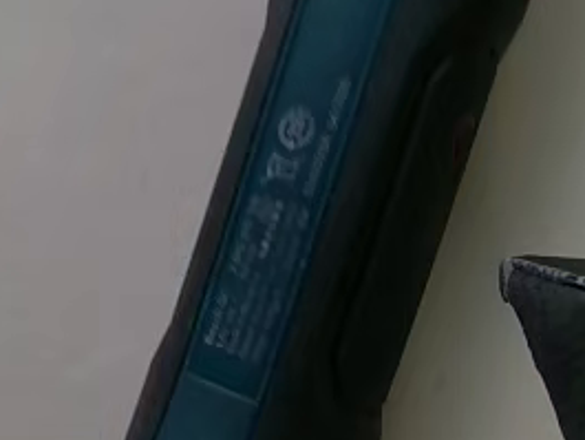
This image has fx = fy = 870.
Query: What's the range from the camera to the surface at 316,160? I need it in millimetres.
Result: 120 mm.
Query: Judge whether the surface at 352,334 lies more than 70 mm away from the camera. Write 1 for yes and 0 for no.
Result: 1
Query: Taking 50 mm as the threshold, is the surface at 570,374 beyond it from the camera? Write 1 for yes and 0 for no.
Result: 1
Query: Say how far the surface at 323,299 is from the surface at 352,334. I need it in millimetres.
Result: 7 mm.
